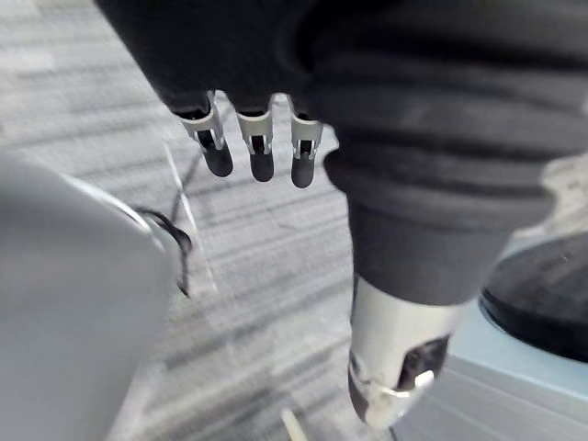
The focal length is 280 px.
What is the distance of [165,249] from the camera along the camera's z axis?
19.5cm

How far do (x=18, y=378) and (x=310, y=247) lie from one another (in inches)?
21.07

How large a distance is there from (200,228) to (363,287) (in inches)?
19.47

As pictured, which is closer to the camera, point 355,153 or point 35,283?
point 355,153

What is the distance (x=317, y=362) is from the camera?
0.564 meters

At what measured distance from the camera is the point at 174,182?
0.519m

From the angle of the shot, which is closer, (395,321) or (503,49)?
(503,49)

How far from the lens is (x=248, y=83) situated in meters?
0.066

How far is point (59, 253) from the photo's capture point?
9.9 centimetres

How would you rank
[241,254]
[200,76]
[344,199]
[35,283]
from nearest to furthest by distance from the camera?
[200,76]
[35,283]
[241,254]
[344,199]

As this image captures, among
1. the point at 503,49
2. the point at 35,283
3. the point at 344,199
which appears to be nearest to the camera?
the point at 503,49

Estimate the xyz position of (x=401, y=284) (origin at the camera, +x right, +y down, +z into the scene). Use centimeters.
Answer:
(2.3, 1.3, 6.4)

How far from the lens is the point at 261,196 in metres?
0.600

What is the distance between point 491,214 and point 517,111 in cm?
1.8

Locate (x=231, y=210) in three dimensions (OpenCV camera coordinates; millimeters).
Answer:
(-138, -38, 560)

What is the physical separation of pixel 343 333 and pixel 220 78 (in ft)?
2.012

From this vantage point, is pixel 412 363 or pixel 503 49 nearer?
pixel 503 49

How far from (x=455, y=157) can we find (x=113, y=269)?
0.136 metres

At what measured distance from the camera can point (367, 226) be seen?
0.063 m

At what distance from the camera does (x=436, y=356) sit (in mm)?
76

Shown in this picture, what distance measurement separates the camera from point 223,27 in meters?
0.053

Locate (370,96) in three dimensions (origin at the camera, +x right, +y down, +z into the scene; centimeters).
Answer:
(1.2, -2.4, 4.9)

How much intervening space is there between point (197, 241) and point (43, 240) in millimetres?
432
